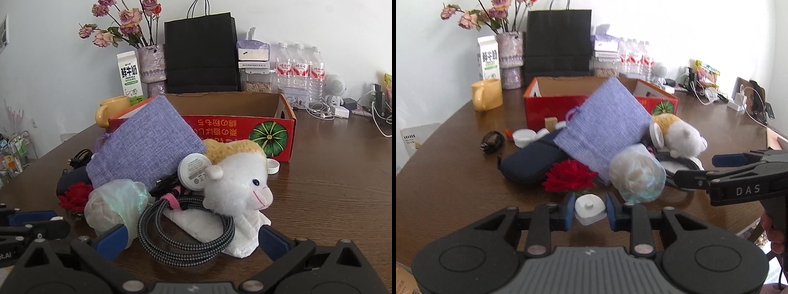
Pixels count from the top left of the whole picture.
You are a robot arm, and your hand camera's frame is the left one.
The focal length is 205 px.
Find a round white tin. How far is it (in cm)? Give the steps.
Position in the image: (194, 172)
Endpoints: (187, 189), (199, 153)
Size in the image = sqrt((199 - 187)^2 + (189 - 153)^2) = 38 px
Real size: about 4.1 cm
Distance from the camera = focal length * real size / size in the image = 205 * 4.1 / 38 = 22.1 cm
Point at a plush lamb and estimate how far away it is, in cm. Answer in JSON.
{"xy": [238, 183], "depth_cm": 16.7}
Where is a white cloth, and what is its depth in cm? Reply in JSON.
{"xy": [245, 240], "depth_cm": 17.3}
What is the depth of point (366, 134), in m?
0.39
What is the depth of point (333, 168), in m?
0.27
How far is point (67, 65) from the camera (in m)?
0.89
